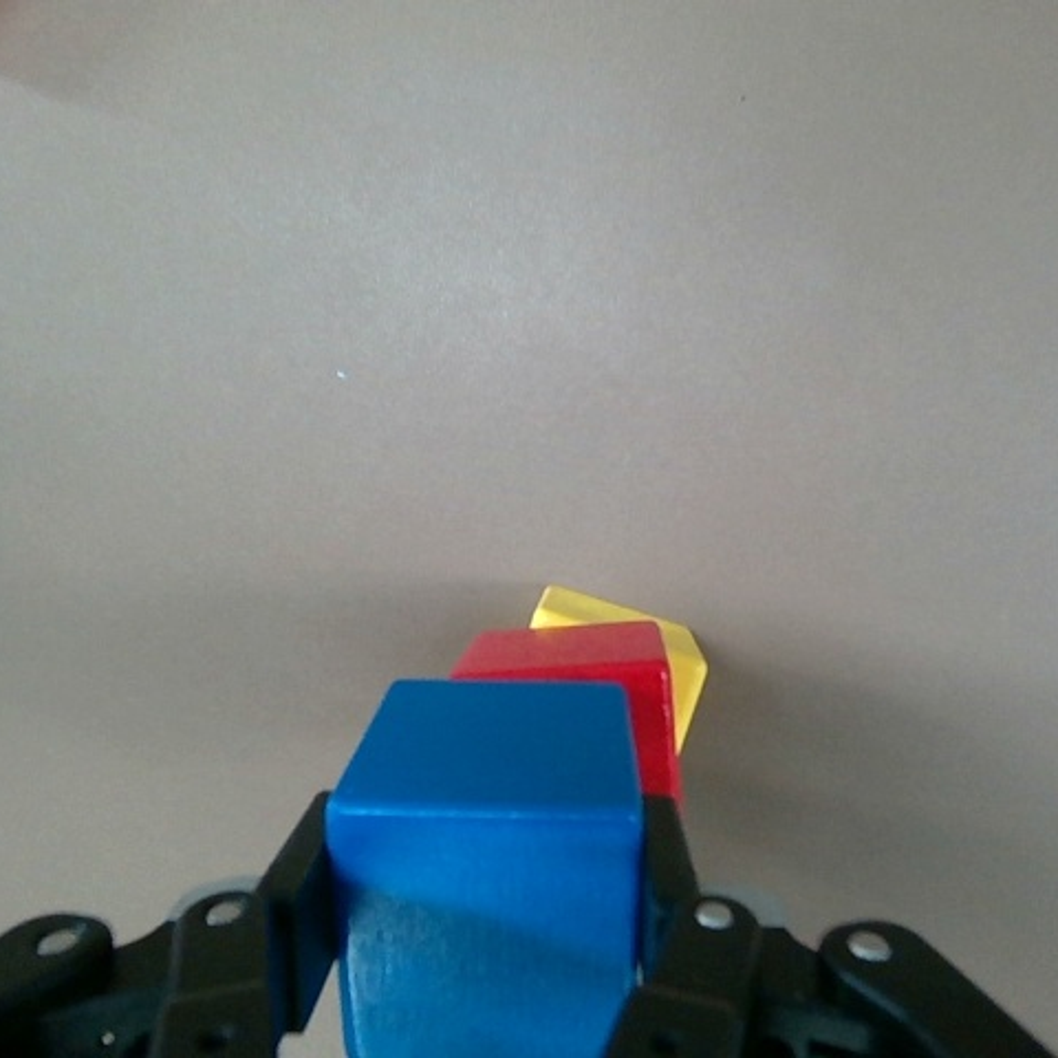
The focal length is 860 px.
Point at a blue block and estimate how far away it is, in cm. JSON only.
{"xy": [486, 814], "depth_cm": 13.3}
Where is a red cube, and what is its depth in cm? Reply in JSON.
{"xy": [622, 655], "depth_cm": 19.8}
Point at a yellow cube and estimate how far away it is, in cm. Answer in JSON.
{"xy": [563, 607], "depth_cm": 24.9}
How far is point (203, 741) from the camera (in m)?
0.29
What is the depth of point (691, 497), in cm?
27.6
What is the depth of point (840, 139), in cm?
26.3
